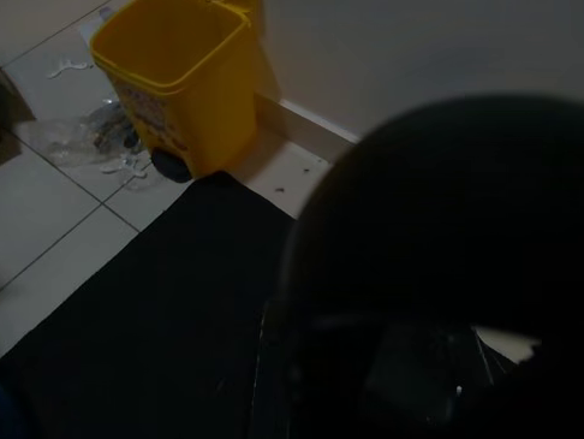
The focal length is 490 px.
I'd like the distance from the camera to the spot at (313, 153). -> ~42.0 inches
How distant is the spot at (281, 340) from the spot at (25, 176)? -> ~45.6 inches
Distance of the spot at (6, 144) relative to the spot at (344, 142)? -> ~31.6 inches
camera to the spot at (45, 82) distance pls -> ~51.0 inches
distance camera the spot at (25, 176) -> ~44.0 inches
